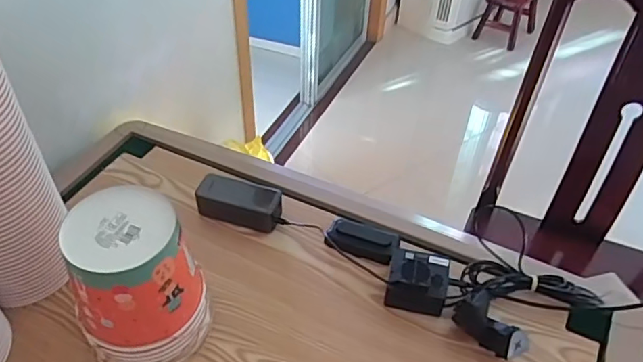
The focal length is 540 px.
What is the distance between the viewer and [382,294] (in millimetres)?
759

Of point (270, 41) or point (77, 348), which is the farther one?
point (270, 41)

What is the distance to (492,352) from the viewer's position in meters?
0.700

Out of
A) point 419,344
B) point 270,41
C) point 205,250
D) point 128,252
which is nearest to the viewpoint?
point 128,252

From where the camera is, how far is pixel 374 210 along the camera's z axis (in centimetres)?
88.4

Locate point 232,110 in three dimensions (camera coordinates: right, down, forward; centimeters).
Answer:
(-29.4, -23.2, 177.2)

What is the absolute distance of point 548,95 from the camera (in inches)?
105.31

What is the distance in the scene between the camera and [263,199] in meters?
0.821

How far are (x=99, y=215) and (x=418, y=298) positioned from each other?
0.425 metres

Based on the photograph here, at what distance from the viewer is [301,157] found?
2.212m

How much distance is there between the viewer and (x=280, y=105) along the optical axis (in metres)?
2.468

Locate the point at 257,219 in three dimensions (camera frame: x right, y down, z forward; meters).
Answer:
(-0.099, 0.060, 0.823)

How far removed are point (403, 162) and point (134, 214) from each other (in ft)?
5.946

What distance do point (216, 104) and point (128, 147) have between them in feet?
2.707

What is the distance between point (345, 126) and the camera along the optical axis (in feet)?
7.345

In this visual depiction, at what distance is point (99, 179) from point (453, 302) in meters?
0.611

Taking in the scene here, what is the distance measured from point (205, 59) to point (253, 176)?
854mm

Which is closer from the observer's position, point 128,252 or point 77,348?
point 128,252

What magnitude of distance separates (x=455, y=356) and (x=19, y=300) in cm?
59.4

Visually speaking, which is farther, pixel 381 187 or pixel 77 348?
pixel 381 187

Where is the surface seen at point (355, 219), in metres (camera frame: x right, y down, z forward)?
(0.053, 0.061, 0.860)

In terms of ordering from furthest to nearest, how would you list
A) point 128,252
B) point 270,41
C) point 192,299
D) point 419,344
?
point 270,41, point 419,344, point 192,299, point 128,252

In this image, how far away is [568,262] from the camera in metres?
1.341
